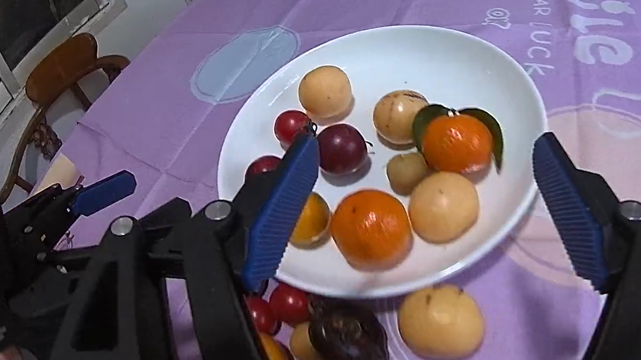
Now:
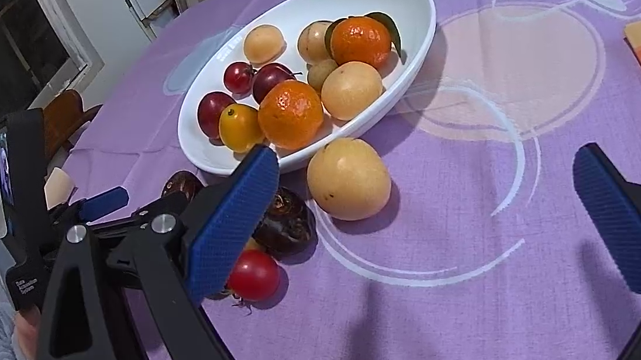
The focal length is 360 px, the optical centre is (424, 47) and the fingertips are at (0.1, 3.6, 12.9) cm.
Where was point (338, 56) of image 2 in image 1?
[430, 157]
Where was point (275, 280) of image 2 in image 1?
out of view
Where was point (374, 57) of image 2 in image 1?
[470, 167]
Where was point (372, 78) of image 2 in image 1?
[469, 199]
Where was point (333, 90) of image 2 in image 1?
[426, 210]
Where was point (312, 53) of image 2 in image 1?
[392, 132]
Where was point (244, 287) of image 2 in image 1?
out of view
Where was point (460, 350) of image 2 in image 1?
out of view
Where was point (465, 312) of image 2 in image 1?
out of view
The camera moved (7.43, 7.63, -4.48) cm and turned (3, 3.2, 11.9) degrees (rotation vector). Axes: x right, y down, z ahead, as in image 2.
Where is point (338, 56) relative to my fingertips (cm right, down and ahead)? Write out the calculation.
In image 1: (430, 157)
Lens distortion: small
With the camera's turn undone = (430, 157) rotated by (-3, -3.2, -11.9) degrees = (435, 176)
Shift in y = 176 - 56 = 120 px
Pixels from centre = 176 - 47 = 129 px
Depth = (focal length * move down - pixels from centre * move ahead) / shift = (360 * 7.63 - 129 * (-4.48)) / 120 = (2746.8 - (-577.92)) / 120 = 3324.72 / 120 = 27.7 cm
Right of the camera ≈ -6.8 cm
Down from the camera ≈ 0.8 cm
Offset = (right, down, depth) - fingertips = (-6.8, 0.8, 27.7) - (0.1, 3.6, 12.9) = (-6.9, -2.8, 14.8) cm
Between the fingers? no
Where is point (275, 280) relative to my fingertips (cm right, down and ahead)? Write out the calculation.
In image 1: out of view, so can't triangulate
Depth ≈ 15.4 cm
Right of the camera ≈ -8.2 cm
Down from the camera ≈ 12.8 cm
Offset = (right, down, depth) - fingertips = (-8.2, 12.8, 15.4) - (0.1, 3.6, 12.9) = (-8.3, 9.2, 2.5) cm
Between the fingers? no
